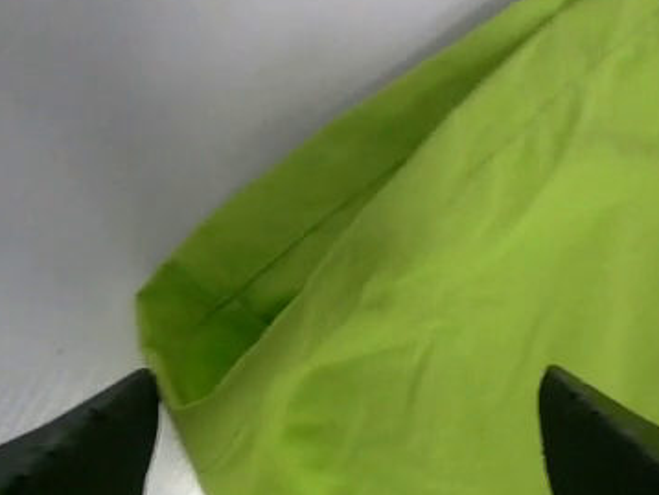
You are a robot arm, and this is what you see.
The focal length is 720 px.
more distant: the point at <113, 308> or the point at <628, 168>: The point at <628, 168>.
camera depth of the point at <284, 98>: 0.19m.
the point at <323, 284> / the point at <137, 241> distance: 0.05m.
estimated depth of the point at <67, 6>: 0.17m.
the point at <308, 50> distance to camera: 0.19m.
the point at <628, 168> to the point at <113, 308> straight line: 0.16m.
